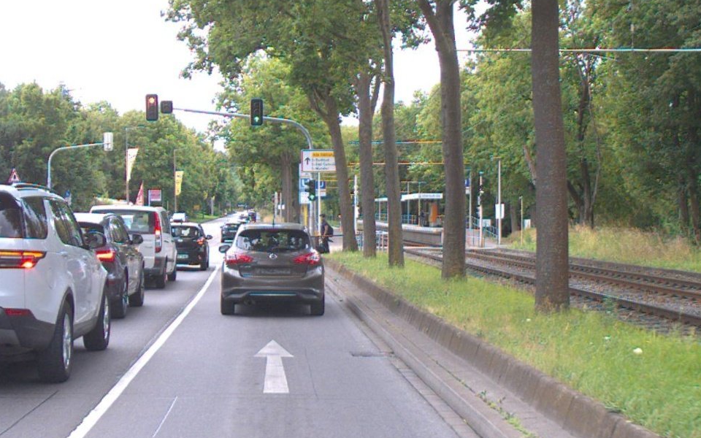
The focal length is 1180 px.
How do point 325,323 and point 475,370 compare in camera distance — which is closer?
point 475,370

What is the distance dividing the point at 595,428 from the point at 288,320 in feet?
38.3

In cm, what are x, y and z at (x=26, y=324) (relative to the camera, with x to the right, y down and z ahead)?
(-292, 91, 1052)

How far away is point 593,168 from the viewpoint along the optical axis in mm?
65742

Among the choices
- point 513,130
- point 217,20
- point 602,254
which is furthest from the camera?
point 513,130

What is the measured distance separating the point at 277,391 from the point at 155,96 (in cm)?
3792

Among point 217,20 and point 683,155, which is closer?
point 217,20

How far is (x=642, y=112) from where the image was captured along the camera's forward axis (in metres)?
43.9

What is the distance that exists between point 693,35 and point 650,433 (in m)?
32.6

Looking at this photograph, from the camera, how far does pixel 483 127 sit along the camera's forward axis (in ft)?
262

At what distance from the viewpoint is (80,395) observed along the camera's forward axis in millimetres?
10409

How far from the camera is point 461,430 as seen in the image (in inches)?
351

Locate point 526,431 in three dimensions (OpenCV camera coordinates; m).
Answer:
(1.18, 1.36, 7.98)

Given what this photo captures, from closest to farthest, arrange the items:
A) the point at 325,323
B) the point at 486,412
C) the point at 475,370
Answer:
1. the point at 486,412
2. the point at 475,370
3. the point at 325,323

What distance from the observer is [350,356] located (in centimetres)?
1384

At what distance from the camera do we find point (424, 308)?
1638 centimetres

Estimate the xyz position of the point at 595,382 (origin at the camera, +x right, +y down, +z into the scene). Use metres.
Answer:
(1.67, 1.06, 8.12)

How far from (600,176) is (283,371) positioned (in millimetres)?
52096

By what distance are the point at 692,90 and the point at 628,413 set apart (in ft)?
112

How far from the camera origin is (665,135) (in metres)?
40.9

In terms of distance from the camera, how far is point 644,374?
7.90m

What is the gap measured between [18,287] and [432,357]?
175 inches

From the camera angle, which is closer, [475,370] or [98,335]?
[475,370]
